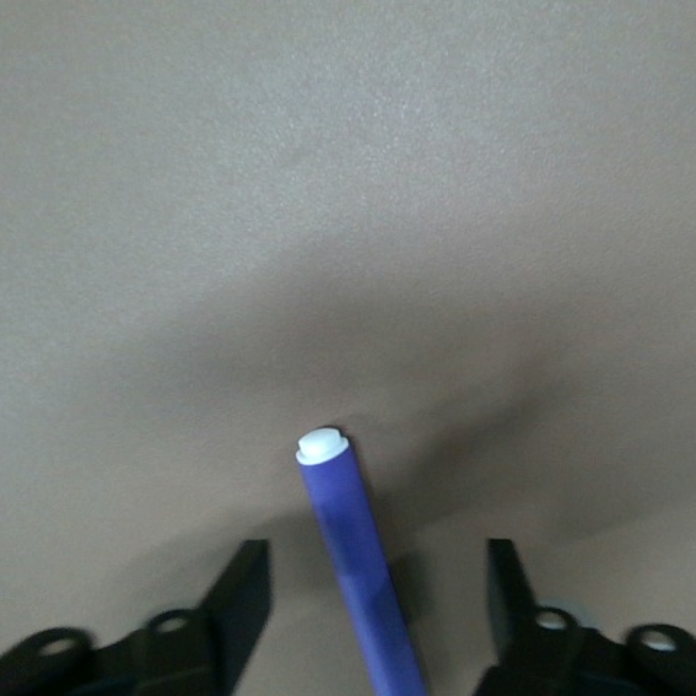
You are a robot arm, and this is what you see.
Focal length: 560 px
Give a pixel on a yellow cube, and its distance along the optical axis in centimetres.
This photo doesn't show any yellow cube.
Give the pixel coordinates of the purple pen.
(357, 558)
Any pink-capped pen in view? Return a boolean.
False
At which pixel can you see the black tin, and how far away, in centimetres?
I don't see any black tin in this image.
